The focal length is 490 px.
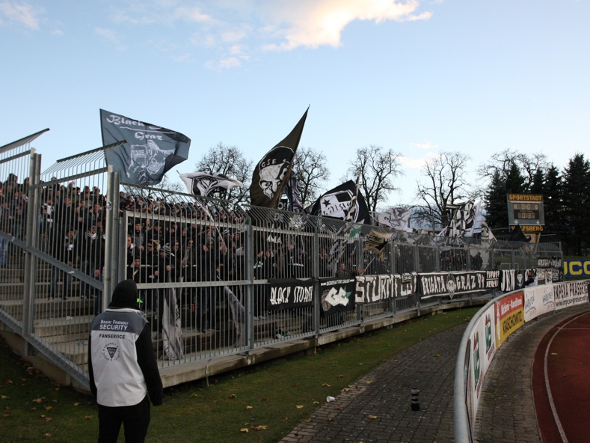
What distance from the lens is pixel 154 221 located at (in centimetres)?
738

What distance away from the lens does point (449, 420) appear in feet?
21.5

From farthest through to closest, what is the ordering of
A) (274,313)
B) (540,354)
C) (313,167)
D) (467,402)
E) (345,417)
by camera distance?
(313,167) → (540,354) → (274,313) → (345,417) → (467,402)

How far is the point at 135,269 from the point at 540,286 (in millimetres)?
19057

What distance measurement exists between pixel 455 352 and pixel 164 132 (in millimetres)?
8262

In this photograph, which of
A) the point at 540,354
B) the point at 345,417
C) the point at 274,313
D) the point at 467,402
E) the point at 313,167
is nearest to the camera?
the point at 467,402

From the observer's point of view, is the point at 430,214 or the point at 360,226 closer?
the point at 360,226

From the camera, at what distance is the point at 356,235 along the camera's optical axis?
13.8 metres

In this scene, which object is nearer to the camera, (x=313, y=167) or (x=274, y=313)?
(x=274, y=313)

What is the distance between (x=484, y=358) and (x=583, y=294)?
22.6 metres

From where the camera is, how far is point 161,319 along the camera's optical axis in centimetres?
753

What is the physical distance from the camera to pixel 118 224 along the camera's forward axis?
6.94 metres

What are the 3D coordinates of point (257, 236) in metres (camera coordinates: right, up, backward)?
(-0.75, -0.31, -9.78)

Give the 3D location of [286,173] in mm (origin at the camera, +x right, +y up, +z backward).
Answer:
(-186, 1079, -11028)

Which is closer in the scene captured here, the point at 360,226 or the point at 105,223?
the point at 105,223

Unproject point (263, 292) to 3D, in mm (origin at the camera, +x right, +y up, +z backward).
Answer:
(-630, -1435, -9751)

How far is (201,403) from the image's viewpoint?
7.10 metres

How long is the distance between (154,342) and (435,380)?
4.97 meters

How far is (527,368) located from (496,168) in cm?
6591

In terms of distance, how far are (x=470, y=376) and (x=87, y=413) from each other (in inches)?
192

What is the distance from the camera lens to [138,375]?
4.02 m

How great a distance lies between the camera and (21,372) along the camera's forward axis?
7246 mm

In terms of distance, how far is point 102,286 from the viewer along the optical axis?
6.67m
